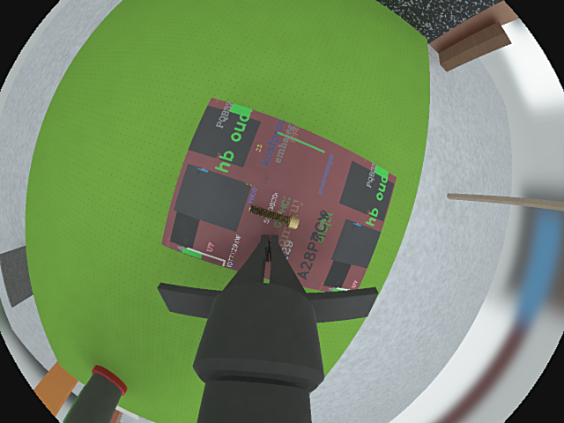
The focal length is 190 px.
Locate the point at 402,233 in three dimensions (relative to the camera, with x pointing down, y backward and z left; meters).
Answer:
(0.031, -0.238, -0.175)

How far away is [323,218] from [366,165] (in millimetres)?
73

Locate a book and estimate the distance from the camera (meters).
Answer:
(281, 182), 0.169 meters

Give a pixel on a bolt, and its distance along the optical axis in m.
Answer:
(289, 219), 0.164 m

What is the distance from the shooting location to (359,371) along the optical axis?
1268 millimetres

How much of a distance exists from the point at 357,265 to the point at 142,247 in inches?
9.70

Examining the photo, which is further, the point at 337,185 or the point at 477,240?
the point at 477,240

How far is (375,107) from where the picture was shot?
213mm

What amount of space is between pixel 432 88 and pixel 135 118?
212.9cm

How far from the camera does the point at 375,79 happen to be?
0.687 ft

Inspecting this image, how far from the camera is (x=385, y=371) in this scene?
1.368 m

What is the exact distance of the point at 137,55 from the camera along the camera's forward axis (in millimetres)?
145

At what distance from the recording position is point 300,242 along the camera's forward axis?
17.7 centimetres

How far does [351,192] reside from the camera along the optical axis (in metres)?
0.182

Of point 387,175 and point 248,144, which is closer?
point 248,144

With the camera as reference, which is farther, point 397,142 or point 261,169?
point 397,142

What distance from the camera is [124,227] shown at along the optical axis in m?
0.172

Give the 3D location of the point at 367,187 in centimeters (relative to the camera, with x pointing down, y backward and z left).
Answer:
(-2.5, -18.5, -9.0)

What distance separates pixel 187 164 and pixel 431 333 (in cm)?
274.3
